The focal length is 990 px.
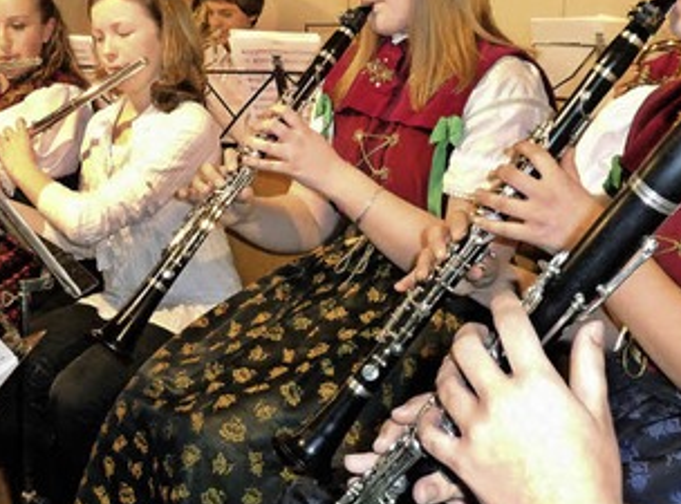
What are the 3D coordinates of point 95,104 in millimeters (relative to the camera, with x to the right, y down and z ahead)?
(-803, -483, 3181)

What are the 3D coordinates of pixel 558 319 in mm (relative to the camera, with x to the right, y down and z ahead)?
(221, 67, 1040)

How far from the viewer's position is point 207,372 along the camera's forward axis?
6.60 ft

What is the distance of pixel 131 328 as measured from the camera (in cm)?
231

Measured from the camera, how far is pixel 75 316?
264 cm

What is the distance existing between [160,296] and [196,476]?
1.98ft

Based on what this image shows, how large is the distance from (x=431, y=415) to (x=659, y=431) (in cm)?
60

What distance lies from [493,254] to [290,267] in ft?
1.83

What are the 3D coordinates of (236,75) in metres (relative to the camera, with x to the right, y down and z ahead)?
(-0.41, -0.69, 3.83)

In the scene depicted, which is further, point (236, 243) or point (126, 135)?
point (236, 243)

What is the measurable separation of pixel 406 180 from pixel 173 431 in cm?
78

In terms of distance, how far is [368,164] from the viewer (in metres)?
2.33

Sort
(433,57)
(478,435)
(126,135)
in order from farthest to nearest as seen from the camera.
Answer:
1. (126,135)
2. (433,57)
3. (478,435)

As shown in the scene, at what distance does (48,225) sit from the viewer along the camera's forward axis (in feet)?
8.81

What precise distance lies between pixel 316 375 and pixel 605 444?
1.15m

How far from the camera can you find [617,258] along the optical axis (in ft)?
3.38

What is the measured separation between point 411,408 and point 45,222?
1879 mm

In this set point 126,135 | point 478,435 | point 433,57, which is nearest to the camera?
point 478,435

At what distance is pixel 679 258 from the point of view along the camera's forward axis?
1.60m

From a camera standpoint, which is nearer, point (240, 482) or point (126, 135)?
point (240, 482)

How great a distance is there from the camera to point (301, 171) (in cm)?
203

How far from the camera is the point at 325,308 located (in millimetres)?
2117
